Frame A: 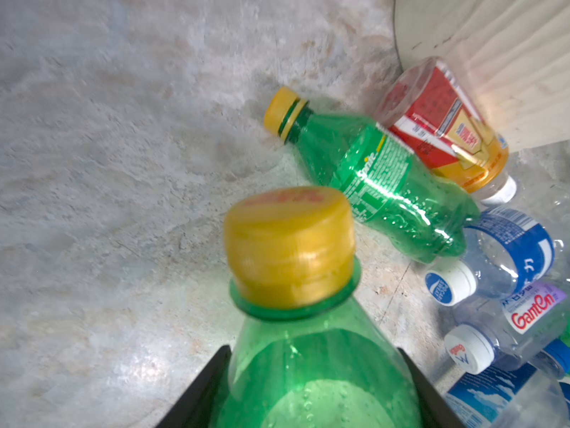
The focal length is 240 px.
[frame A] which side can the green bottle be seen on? Right.
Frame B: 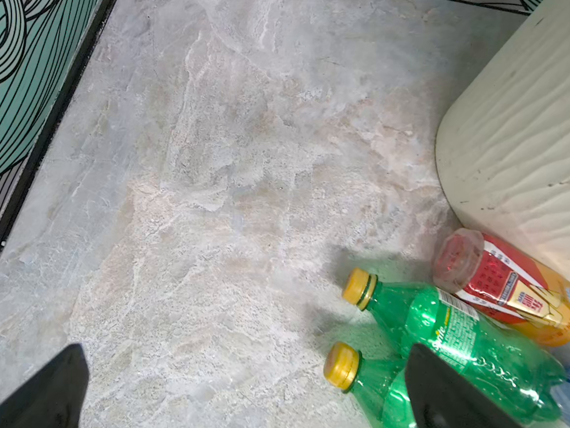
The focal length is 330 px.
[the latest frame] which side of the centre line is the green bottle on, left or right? Right.
